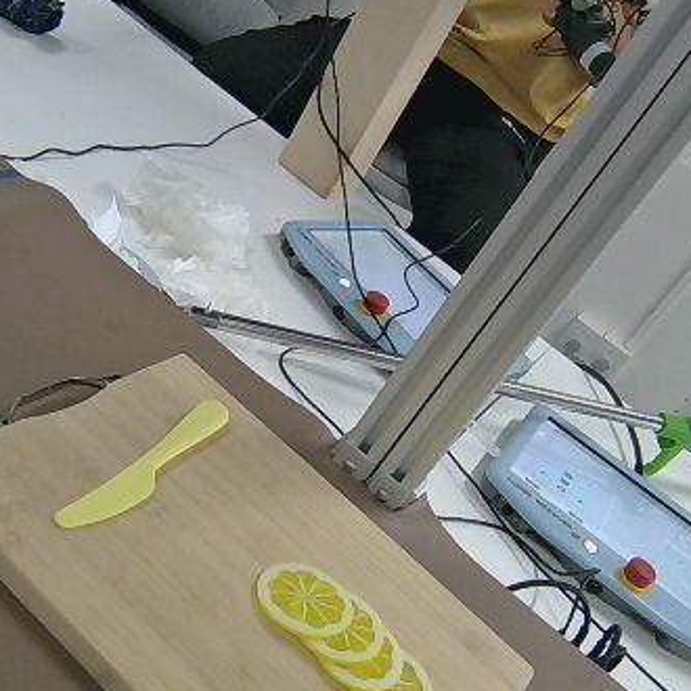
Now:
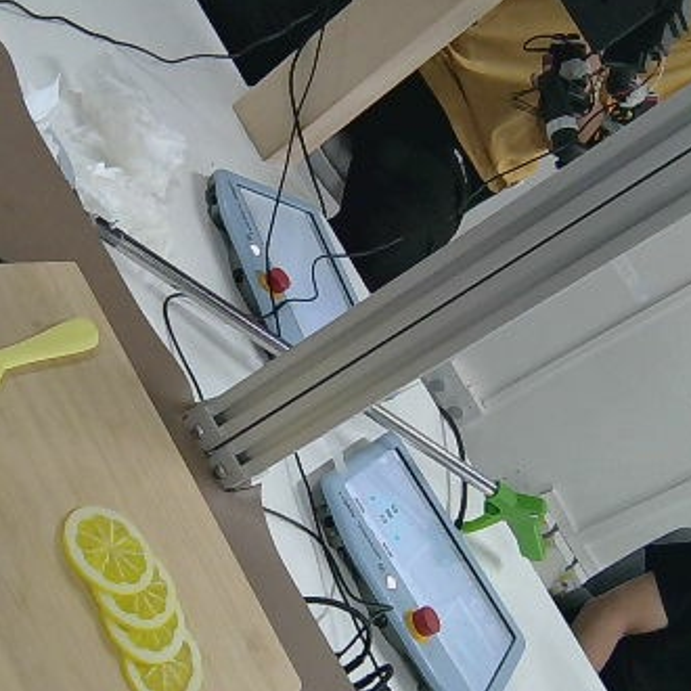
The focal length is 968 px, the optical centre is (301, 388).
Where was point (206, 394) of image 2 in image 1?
[344, 429]
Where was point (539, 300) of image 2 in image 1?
[620, 222]
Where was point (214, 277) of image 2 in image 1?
[317, 321]
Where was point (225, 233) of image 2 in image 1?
[312, 278]
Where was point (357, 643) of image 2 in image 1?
[576, 615]
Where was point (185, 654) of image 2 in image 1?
[409, 673]
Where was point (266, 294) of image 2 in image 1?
[370, 318]
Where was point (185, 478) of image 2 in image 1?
[352, 511]
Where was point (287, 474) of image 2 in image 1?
[451, 476]
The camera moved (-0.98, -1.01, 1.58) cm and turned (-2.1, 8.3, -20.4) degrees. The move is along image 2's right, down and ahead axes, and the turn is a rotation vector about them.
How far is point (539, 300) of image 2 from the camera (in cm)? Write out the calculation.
Match in image 1: (620, 222)
Lens distortion: small
Corrected for the turn = (620, 222) rotated by (2.1, -8.3, 20.4) degrees = (517, 287)
Disparity in x = 517 - 539 = -22 px
Pixels from centre = 517 - 301 = 216 px
Depth = (focal length × move right - pixels from centre × move ahead) / disparity = (968 × (-0.98) - 216 × 1.58) / (-22) = (-948.64 - 341.28) / (-22) = -1289.92 / (-22) = 58.6 cm
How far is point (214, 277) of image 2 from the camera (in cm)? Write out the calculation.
Match in image 1: (317, 321)
Lens distortion: small
Corrected for the turn = (317, 321) rotated by (2.1, -8.3, 20.4) degrees = (208, 270)
Disparity in y = 270 - 277 = -7 px, too small to triangulate
Depth by eye ≈ 106.4 cm
